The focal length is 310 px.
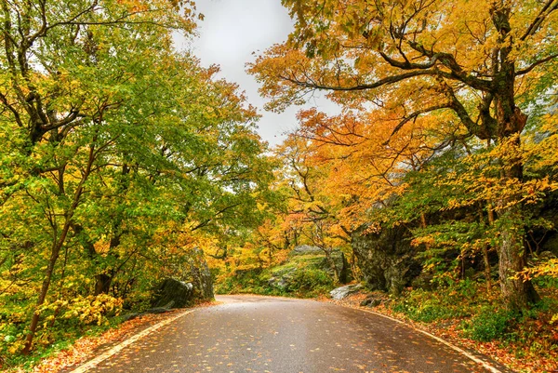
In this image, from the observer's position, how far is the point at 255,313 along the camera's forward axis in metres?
11.0

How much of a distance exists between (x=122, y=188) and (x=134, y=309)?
20.8 ft

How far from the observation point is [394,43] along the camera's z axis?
6.32m

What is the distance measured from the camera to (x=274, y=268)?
91.6ft

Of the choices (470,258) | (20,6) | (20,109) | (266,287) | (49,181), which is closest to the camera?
(49,181)

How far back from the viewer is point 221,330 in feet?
25.4

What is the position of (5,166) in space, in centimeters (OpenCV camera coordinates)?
(-532, -40, 606)

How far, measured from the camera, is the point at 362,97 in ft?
29.0

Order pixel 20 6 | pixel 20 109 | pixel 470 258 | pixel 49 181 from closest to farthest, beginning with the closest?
pixel 49 181
pixel 20 6
pixel 20 109
pixel 470 258

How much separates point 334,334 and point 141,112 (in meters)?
7.23

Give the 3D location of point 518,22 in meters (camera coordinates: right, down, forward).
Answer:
(5.21, -3.56, 6.80)

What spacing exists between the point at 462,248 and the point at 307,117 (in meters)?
5.55

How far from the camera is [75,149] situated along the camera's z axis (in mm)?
7133

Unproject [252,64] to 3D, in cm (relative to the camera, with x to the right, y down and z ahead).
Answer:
(-69, -317, 813)

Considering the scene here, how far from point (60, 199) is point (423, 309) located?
1098 cm

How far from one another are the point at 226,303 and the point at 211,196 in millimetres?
7651

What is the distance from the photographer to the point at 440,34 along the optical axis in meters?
7.23

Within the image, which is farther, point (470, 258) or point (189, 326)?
point (470, 258)

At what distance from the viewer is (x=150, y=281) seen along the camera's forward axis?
1286 centimetres

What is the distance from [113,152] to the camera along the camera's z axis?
8430 millimetres

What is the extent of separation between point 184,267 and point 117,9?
12.2 metres

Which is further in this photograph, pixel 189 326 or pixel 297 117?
pixel 297 117
